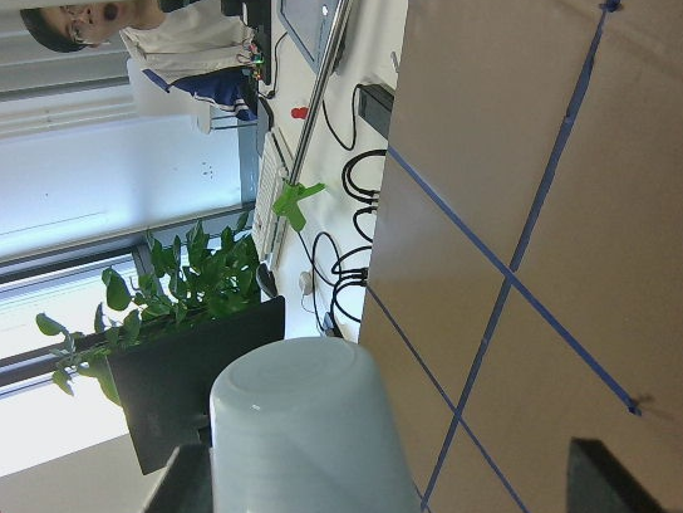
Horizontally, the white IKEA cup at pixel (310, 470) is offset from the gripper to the left.
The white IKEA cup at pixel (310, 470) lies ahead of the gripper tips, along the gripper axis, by 1.0 centimetres.
